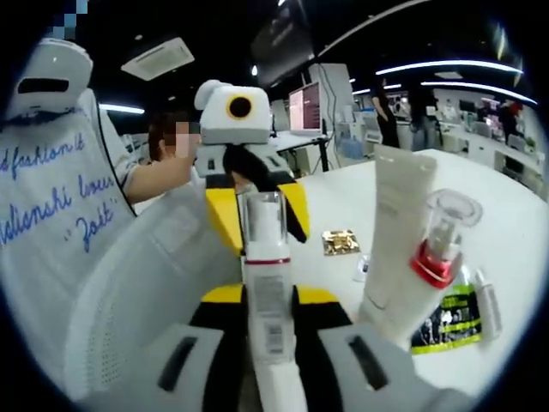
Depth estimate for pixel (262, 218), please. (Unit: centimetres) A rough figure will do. 11 centimetres
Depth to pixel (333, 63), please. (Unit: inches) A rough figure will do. 140 inches
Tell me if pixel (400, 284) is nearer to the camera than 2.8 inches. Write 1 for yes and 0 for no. 0
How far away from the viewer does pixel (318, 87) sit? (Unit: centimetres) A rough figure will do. 60 centimetres
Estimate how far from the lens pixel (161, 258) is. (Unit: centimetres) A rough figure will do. 21 centimetres
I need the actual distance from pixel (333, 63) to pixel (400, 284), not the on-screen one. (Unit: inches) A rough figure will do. 213 inches
